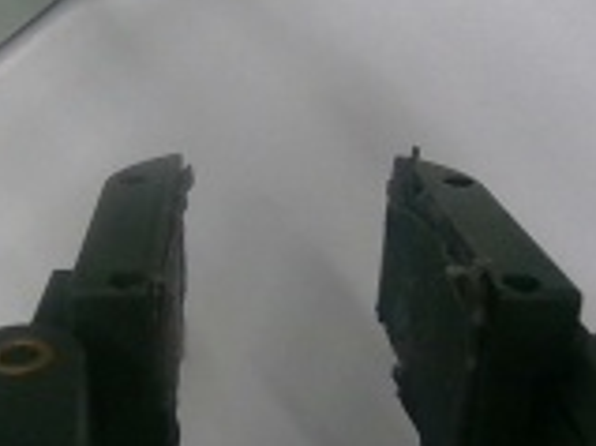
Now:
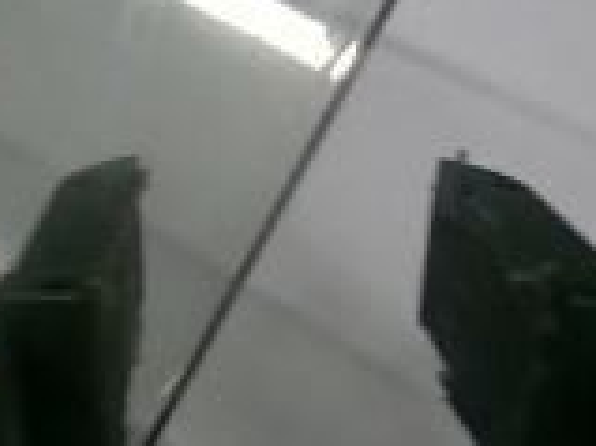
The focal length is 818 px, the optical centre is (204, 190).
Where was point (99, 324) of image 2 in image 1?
on the gripper
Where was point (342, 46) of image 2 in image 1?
out of view
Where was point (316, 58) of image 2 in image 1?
out of view
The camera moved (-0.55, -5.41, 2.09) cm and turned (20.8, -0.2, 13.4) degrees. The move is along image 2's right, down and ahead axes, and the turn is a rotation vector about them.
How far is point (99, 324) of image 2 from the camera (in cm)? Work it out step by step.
Match in image 1: it moves with the camera, so can't triangulate
Depth ≈ 7.8 cm
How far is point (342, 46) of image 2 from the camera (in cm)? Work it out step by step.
Match in image 1: out of view, so can't triangulate
Depth ≈ 23.4 cm
